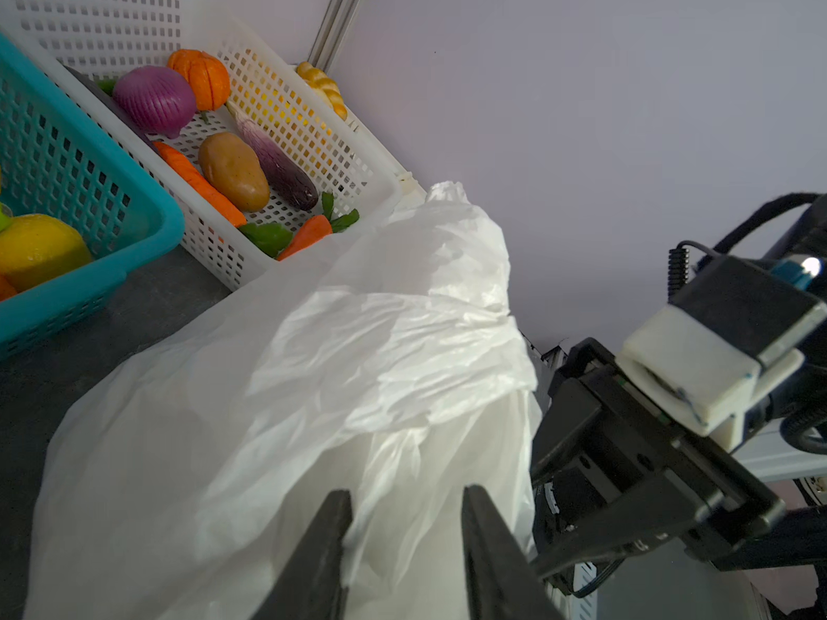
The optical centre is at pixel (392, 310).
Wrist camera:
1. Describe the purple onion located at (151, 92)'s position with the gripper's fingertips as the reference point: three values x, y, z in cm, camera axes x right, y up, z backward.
(-25.2, 25.6, -26.3)
